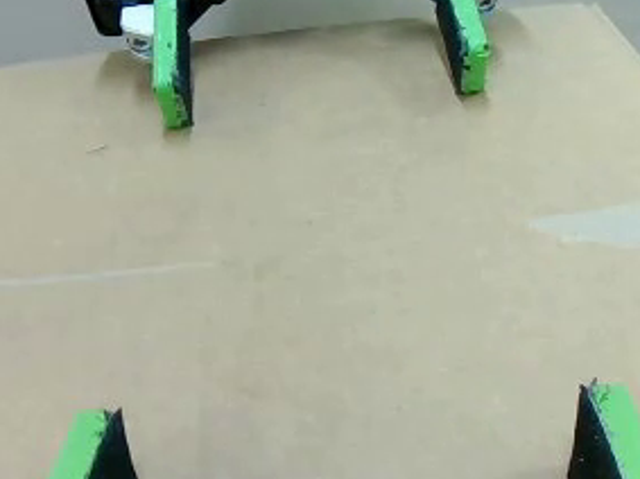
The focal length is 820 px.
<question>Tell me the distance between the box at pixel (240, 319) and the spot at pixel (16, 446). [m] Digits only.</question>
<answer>0.058</answer>
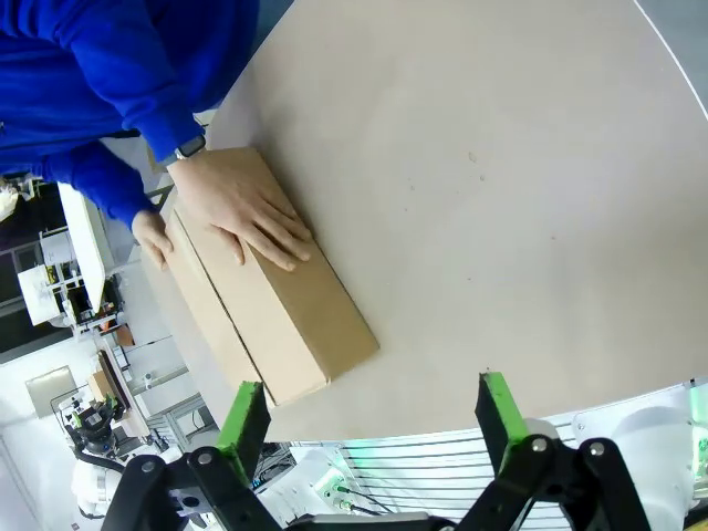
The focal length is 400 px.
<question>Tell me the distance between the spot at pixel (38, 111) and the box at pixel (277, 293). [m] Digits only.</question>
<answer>0.460</answer>
